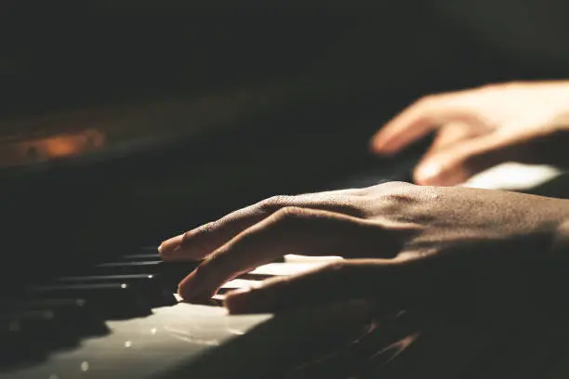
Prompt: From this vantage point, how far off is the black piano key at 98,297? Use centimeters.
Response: The depth of the black piano key at 98,297 is 39.9cm.

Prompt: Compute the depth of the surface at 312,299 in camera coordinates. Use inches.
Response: The z-distance from the camera to the surface at 312,299 is 14.8in.

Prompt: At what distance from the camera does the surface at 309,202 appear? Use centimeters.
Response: From the lens, the surface at 309,202 is about 43.5cm away.

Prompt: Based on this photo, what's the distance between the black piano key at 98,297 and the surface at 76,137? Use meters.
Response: Between the black piano key at 98,297 and the surface at 76,137, the distance is 0.141m.

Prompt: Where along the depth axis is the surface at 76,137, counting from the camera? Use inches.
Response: Relative to the camera, the surface at 76,137 sits at a depth of 20.3in.

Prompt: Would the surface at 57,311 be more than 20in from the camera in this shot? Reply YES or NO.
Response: NO.

